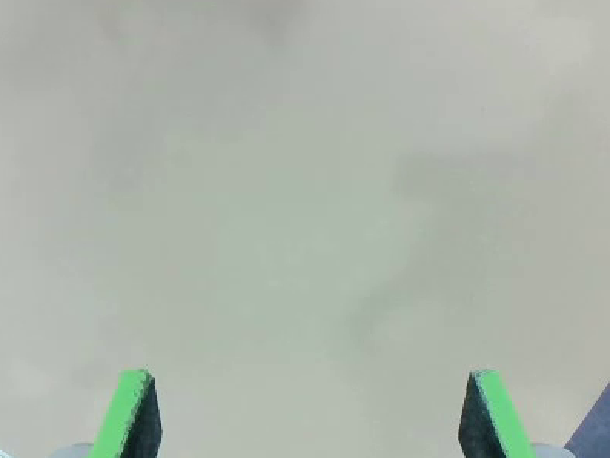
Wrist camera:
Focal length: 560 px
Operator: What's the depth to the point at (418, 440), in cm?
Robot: 36.7 centimeters or so.
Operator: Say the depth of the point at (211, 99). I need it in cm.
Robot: Maybe 33.8 centimeters.
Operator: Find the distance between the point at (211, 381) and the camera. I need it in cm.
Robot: It's about 36.3 centimeters away.
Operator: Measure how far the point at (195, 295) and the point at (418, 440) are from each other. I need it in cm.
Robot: roughly 18.6 centimeters
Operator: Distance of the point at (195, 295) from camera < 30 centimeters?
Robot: Nope.
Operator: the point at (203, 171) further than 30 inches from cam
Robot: Nope.
